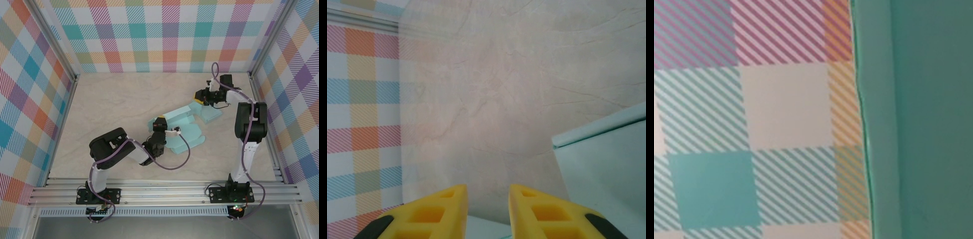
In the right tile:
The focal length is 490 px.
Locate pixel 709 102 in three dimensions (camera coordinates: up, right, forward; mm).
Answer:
(16, -103, 526)

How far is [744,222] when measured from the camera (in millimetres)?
552

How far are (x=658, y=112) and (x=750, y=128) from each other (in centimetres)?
9.3

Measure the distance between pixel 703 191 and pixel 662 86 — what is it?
116 millimetres

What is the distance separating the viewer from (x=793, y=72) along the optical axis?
50.9 cm

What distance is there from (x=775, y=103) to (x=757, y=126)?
0.031m

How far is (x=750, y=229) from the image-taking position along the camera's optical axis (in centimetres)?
55.4

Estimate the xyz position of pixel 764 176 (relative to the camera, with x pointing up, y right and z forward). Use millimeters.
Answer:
(-61, -51, 538)

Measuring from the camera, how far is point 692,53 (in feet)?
1.698

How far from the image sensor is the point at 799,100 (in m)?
0.515

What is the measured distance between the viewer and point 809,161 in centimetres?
52.8

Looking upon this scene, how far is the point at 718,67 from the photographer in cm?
51.8

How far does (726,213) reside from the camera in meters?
0.552

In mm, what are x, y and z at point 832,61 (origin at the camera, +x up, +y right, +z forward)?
(57, 21, 502)

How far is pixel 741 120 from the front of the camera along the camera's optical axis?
1.727ft
